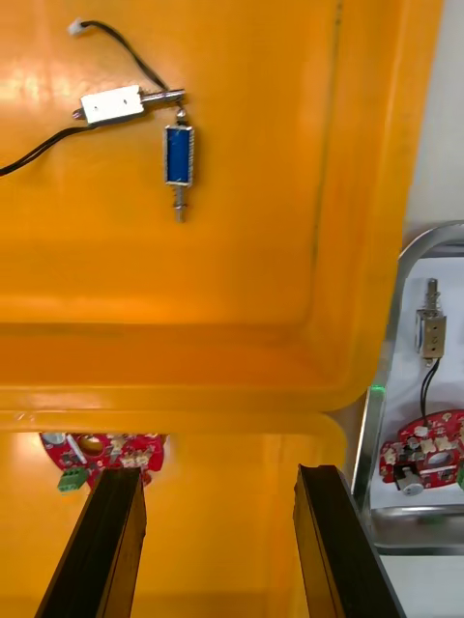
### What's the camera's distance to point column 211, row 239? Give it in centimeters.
23.1 centimeters

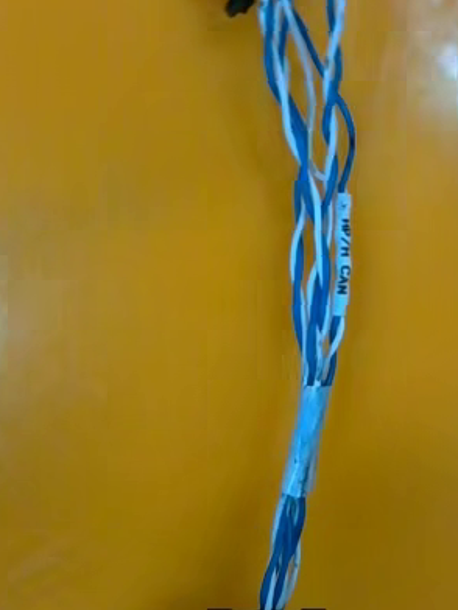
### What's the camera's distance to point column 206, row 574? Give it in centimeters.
11.6 centimeters

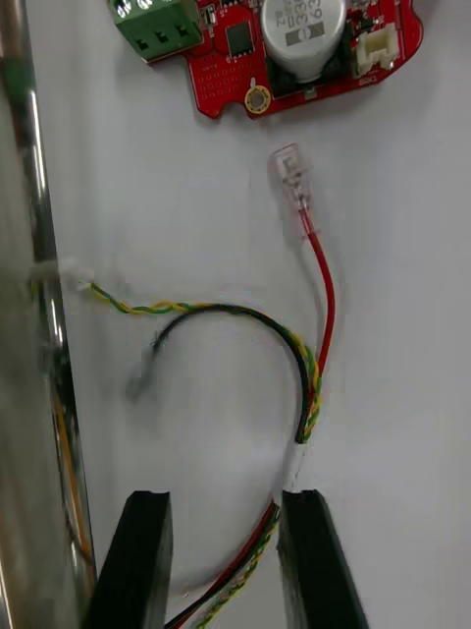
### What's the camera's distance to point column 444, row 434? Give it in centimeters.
11.9 centimeters

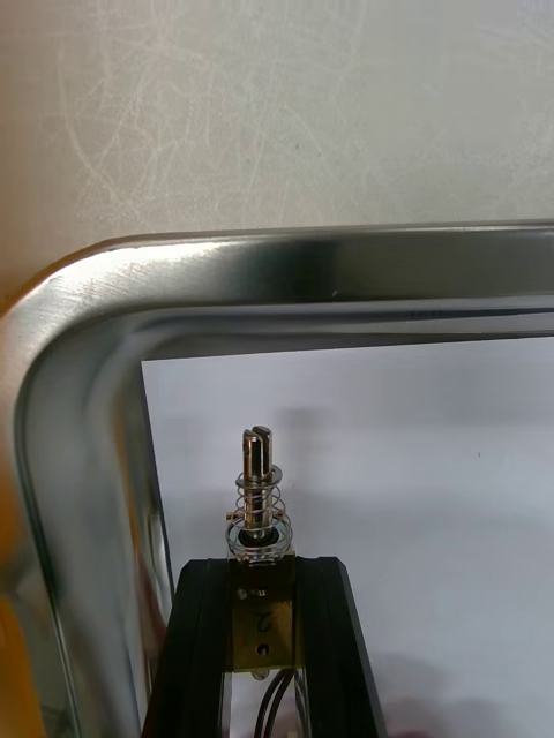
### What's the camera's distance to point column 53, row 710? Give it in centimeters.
9.9 centimeters

